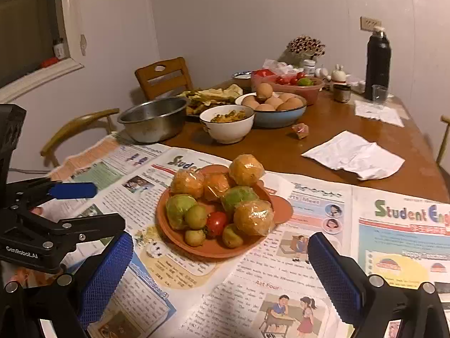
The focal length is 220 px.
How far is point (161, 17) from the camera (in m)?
1.19
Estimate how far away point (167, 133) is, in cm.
49.2
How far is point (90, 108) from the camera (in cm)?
103.8
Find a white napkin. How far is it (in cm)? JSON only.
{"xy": [348, 152], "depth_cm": 37.9}
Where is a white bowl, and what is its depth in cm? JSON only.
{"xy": [227, 132], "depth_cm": 41.9}
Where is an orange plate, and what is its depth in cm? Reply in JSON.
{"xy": [213, 248], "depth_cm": 23.9}
